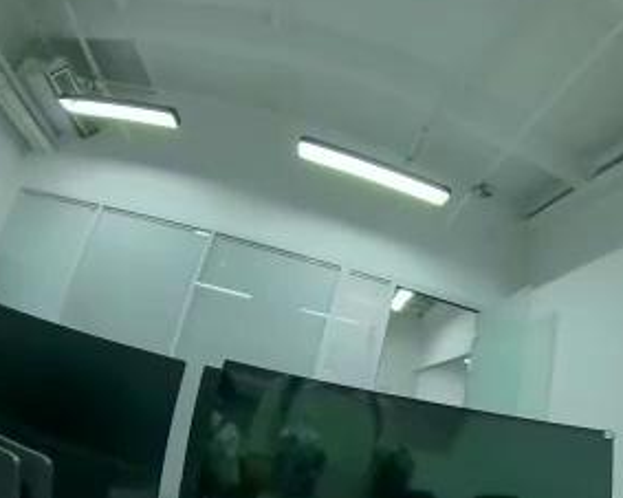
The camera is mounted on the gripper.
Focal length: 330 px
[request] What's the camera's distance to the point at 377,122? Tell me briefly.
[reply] Looking through the camera, the point at 377,122 is about 3081 millimeters away.
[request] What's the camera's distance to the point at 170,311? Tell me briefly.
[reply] Looking through the camera, the point at 170,311 is about 2867 millimeters away.
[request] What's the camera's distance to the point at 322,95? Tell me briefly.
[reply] Looking through the camera, the point at 322,95 is about 3048 millimeters away.
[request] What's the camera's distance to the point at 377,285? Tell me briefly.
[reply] Looking through the camera, the point at 377,285 is about 2981 millimeters away.
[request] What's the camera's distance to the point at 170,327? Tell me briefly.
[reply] Looking through the camera, the point at 170,327 is about 2815 millimeters away.
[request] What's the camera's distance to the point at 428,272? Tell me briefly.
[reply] Looking through the camera, the point at 428,272 is about 3030 millimeters away.
